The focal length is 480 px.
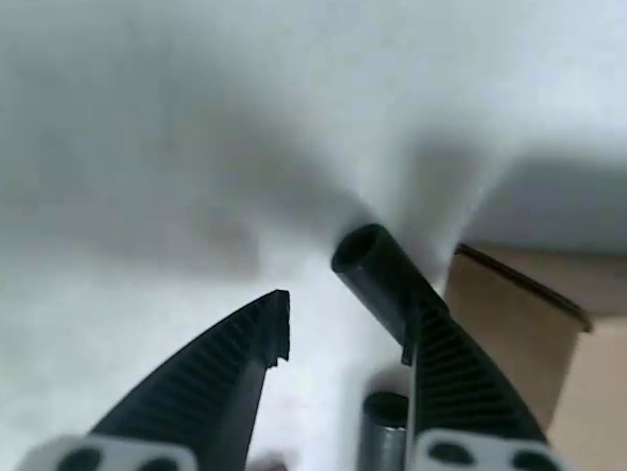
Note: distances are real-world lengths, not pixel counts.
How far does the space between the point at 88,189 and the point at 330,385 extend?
88mm

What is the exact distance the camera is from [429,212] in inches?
5.46

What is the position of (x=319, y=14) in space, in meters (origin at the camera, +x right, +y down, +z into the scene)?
(0.002, -0.053, 0.115)

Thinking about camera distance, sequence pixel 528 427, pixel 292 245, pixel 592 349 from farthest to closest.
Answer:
pixel 292 245, pixel 592 349, pixel 528 427

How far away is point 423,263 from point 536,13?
0.07 metres

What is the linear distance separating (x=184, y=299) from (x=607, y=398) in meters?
0.10

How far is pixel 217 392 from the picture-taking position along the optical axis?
0.307 ft

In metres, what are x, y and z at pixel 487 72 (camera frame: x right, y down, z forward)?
(0.048, -0.045, 0.131)

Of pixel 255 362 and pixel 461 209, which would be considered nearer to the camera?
pixel 255 362

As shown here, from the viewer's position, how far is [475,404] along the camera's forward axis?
87 mm

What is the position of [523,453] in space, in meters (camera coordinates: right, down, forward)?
(0.033, 0.034, 0.074)

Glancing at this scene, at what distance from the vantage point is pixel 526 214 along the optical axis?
0.15 m

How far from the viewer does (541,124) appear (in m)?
0.14

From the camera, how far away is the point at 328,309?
0.456ft

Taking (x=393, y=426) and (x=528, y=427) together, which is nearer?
(x=528, y=427)

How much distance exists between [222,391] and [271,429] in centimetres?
5.9

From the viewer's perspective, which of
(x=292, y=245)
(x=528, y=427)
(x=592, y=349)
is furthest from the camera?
(x=292, y=245)

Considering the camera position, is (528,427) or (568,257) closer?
(528,427)

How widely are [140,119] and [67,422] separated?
0.271 feet

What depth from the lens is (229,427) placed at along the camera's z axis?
8.9 centimetres

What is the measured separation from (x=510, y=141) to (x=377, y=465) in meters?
0.10

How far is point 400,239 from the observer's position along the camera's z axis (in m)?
0.14

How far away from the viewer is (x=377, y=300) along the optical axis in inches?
4.99
